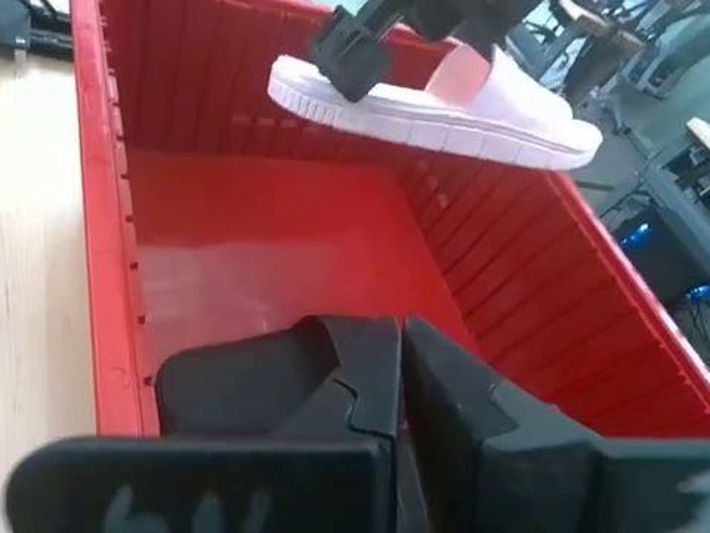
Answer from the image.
depth reading for point (577, 57) (feet) = 11
depth of point (564, 58) (feet) = 11
point (666, 188) camera distance (feet) = 9
point (654, 120) camera range (feet) = 15
point (654, 120) ↔ point (577, 57) distance (feet) = 6
